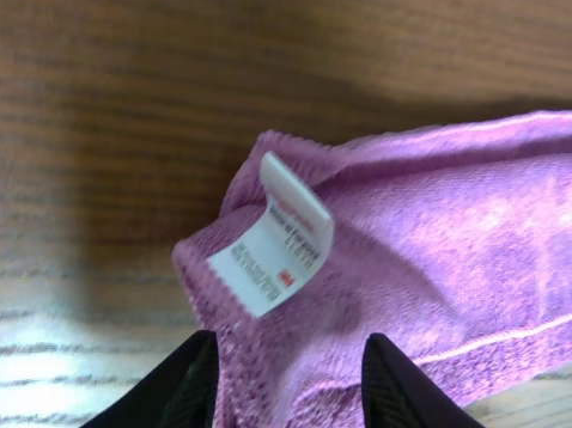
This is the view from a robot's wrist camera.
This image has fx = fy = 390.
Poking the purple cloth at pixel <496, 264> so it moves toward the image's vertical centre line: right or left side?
right
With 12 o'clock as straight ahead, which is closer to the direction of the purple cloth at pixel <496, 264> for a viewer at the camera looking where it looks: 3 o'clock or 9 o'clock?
3 o'clock
